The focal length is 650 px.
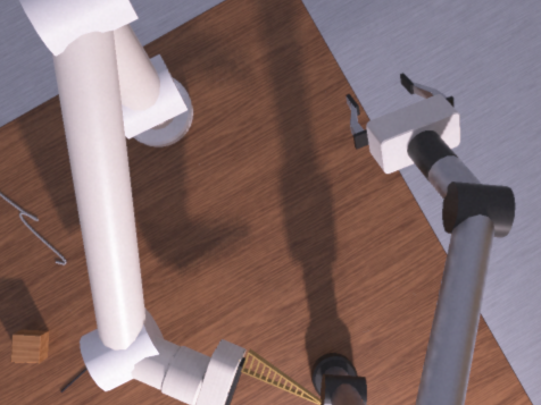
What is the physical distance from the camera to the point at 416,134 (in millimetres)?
755

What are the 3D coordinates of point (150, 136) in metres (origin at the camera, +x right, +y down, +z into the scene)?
(-0.182, -0.100, 1.001)

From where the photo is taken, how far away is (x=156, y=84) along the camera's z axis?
2.776 feet

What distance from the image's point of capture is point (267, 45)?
1044 millimetres

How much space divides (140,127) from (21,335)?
0.374 m

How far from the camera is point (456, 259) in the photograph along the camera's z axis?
2.071ft

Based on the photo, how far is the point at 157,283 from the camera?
40.59 inches

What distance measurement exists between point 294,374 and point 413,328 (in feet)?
0.675

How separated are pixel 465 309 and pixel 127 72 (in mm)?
461

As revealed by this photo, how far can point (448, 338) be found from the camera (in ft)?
1.923

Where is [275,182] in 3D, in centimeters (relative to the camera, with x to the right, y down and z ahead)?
(0.8, -3.2, 104.0)

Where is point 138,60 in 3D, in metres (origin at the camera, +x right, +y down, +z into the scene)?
(-0.154, -0.165, 0.769)

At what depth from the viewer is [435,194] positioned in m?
1.809

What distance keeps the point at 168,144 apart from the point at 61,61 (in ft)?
1.194

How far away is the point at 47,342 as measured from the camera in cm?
101.6

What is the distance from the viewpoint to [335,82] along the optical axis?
3.432 feet
